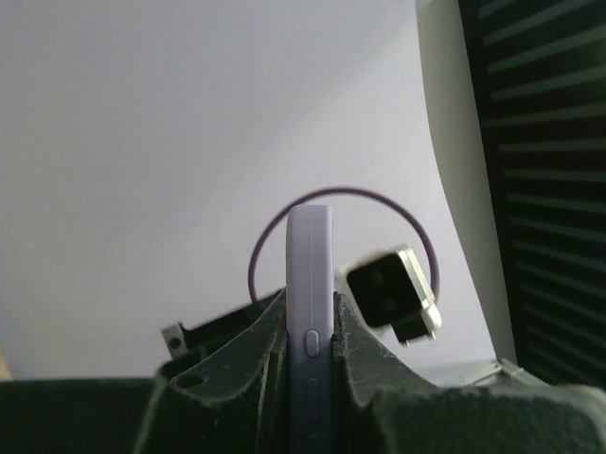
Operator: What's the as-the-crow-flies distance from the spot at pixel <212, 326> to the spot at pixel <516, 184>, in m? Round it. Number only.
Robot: 2.50
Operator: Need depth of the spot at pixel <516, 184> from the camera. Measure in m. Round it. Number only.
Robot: 2.33
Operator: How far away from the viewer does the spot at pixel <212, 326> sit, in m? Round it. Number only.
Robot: 0.24
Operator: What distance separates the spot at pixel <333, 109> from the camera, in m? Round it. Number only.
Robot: 0.83
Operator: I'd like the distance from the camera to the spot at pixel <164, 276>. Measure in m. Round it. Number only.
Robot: 0.79
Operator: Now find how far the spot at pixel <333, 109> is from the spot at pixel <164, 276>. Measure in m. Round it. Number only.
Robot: 0.47
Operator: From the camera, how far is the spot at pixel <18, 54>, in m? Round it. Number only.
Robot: 0.70
